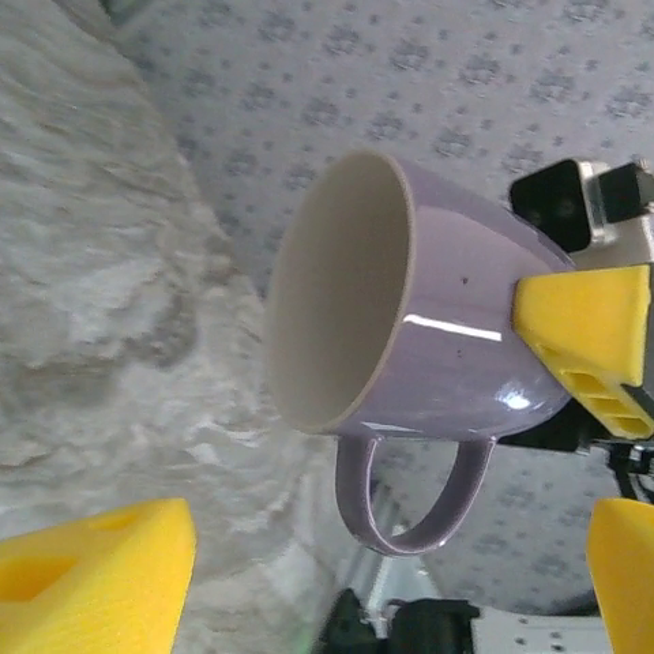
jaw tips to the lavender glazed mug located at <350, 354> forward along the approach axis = 0.101m.
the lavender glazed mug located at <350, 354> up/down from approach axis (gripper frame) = 0.021m down.
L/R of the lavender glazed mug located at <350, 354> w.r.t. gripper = Left.
